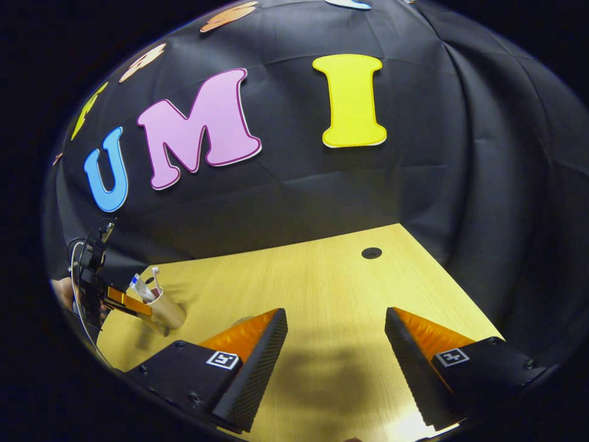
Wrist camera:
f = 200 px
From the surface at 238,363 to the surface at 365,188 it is 21.5 inches.
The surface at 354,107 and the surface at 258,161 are 11.3 inches apart.
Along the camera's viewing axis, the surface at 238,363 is 2.7 inches out.
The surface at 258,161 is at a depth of 19.1 inches.
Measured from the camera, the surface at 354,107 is 15.8 inches away.
